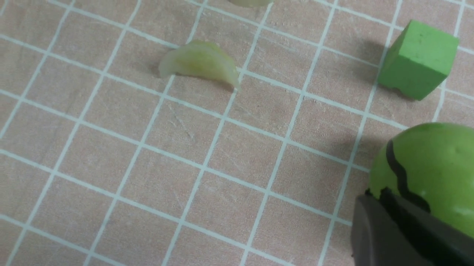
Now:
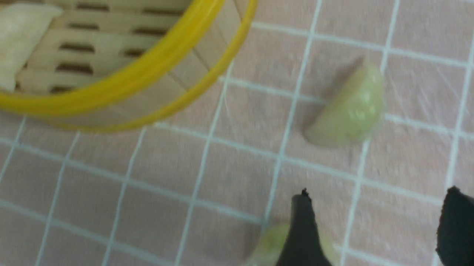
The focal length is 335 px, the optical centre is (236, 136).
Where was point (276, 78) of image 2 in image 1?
out of view
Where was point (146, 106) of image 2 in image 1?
out of view
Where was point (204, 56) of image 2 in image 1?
out of view
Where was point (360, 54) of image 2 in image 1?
out of view
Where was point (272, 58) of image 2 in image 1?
out of view
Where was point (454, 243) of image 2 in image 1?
on the gripper
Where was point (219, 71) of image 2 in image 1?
out of view
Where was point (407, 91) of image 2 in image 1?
out of view
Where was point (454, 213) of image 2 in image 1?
on the gripper
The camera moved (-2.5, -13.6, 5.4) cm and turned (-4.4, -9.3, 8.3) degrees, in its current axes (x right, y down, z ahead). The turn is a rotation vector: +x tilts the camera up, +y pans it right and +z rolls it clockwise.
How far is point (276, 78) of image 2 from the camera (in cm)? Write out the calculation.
Same point in image 1: out of view, so can't triangulate
Estimated depth: about 22.5 cm
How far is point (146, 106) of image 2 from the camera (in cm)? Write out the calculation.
Same point in image 1: out of view, so can't triangulate
Estimated depth: about 20.3 cm
